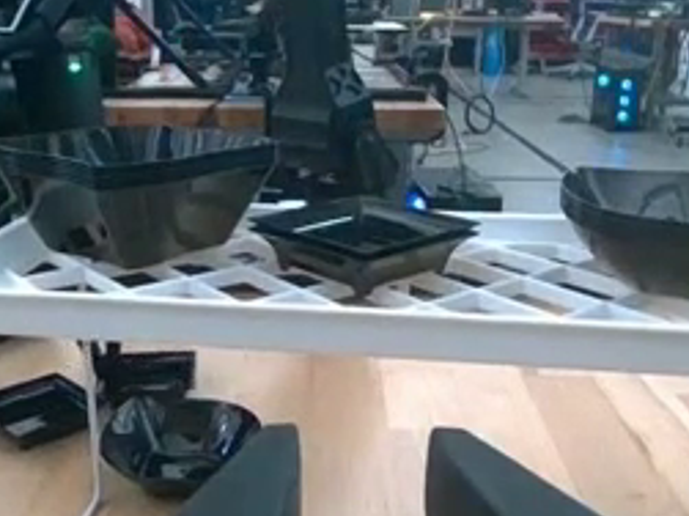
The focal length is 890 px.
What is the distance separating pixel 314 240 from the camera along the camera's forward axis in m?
0.319

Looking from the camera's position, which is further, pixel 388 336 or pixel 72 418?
pixel 72 418

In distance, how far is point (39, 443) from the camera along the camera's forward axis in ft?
1.593

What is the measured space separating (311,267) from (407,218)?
4.8cm

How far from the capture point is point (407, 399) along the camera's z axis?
1.825 feet

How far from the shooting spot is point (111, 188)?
0.308 m

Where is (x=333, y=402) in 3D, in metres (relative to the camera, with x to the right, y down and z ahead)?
(-0.008, 0.090, 0.549)

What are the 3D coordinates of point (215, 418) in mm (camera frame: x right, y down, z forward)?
(-71, 88, 477)

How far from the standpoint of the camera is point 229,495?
0.268ft

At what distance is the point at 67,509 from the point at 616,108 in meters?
4.094

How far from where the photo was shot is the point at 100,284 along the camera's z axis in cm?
30.4

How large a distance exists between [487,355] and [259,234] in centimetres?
11.7

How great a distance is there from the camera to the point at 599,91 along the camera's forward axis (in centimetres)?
421.0

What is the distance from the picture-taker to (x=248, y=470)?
88 millimetres

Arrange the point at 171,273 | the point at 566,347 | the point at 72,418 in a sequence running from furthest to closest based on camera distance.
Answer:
the point at 72,418 → the point at 171,273 → the point at 566,347

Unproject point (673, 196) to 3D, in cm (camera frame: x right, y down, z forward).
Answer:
(12.0, -2.2, 33.9)

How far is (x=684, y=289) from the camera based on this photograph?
0.296 metres

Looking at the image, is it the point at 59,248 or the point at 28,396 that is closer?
the point at 59,248

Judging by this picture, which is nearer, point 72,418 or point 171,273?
point 171,273

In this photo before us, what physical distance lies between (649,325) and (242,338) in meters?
0.121

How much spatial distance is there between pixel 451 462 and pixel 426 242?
227mm

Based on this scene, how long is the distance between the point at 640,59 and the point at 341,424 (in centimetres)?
397.7

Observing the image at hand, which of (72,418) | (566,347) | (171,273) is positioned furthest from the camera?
(72,418)
